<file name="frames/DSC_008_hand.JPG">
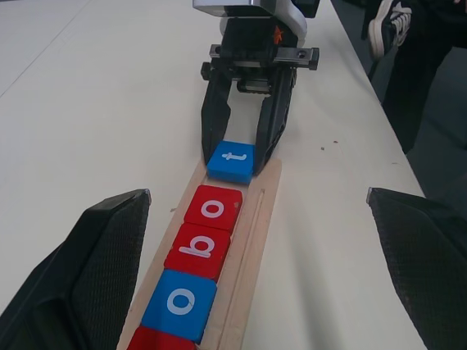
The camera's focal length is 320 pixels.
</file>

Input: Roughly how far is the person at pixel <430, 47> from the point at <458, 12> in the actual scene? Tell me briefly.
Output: Around 3.8 inches.
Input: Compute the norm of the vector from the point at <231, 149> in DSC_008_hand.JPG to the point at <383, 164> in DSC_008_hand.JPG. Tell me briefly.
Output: Roughly 4.3 inches.
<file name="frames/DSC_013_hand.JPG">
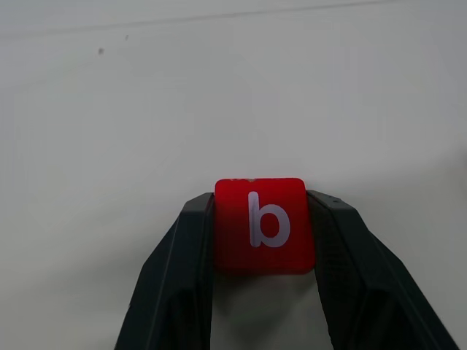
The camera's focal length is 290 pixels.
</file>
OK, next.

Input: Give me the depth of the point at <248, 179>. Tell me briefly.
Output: About 3.8 inches from the camera.
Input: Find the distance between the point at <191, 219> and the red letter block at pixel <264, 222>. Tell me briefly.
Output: Roughly 1.0 inches in a straight line.
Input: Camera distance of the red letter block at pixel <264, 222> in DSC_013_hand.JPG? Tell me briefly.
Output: 3.5 inches from the camera.
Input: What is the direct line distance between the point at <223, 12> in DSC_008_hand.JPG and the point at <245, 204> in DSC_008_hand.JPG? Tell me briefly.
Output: Around 4.7 inches.
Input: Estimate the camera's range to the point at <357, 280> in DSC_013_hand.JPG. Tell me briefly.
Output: The depth is 2.4 inches.
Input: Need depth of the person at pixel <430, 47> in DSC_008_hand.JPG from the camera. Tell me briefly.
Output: Somewhere near 35.4 inches.
